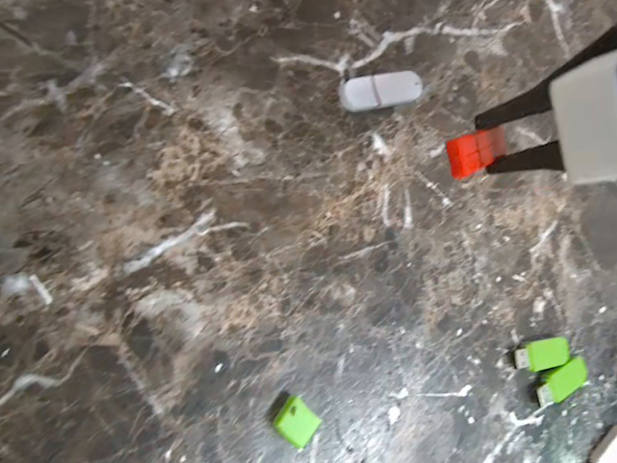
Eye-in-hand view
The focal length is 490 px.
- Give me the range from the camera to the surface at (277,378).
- 0.241 meters.
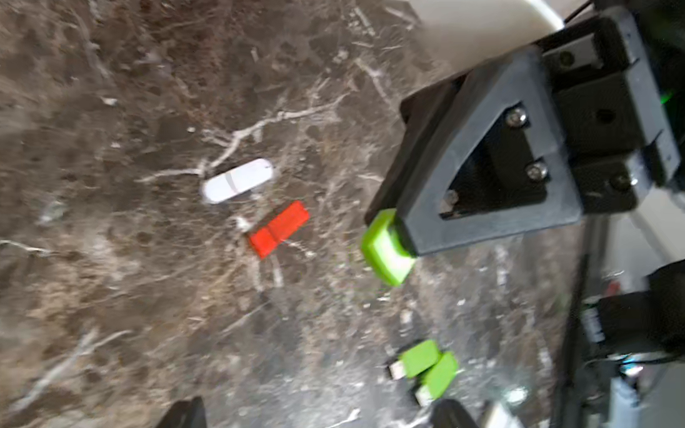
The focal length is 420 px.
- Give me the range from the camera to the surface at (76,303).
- 0.230 meters.
